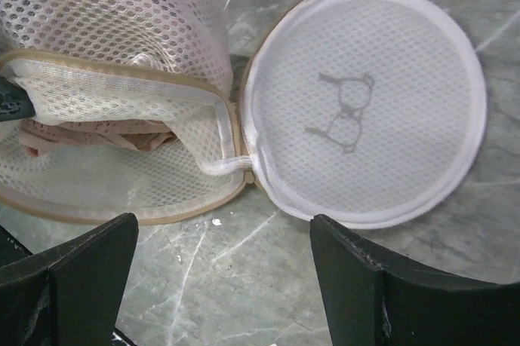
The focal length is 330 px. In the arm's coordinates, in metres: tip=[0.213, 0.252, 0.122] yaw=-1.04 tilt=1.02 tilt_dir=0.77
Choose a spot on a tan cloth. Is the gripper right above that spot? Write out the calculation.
Tan cloth: at (40, 133)
Where the gripper would land: (281, 217)
Error right in the image ≈ -0.127 m
Error up in the image ≈ 0.052 m
Image right, in the arm's axes = (cos(yaw), sin(yaw)) = (cos(-1.04), sin(-1.04)) = (0.506, -0.862)
Image up, in the arm's axes = (-sin(yaw), cos(yaw)) = (0.862, 0.506)
Move = error right × image right + error up × image up = -0.127 × (0.506, -0.862) + 0.052 × (0.862, 0.506) = (-0.019, 0.136) m
Target = tip + move = (0.213, 0.252) + (-0.019, 0.136) = (0.194, 0.388) m
Distance to move = √((-0.019)² + 0.136²) = 0.137 m
Lined up (within 0.02 m)? 0.137 ≥ 0.02, so no
